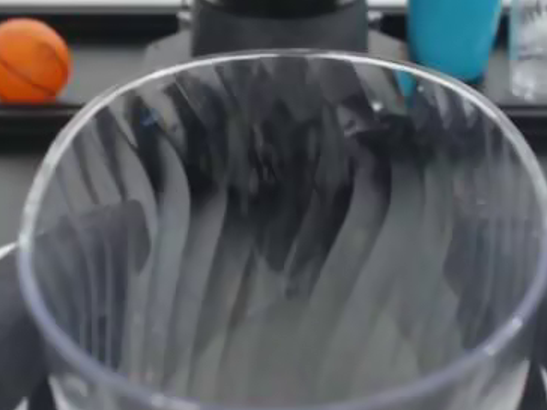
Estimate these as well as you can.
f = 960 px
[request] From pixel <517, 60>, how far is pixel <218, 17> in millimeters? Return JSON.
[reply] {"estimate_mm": 241}
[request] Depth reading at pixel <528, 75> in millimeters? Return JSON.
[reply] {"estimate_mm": 705}
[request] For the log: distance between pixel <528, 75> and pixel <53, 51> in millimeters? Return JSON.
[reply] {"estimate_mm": 344}
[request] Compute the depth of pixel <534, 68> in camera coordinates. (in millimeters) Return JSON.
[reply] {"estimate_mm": 701}
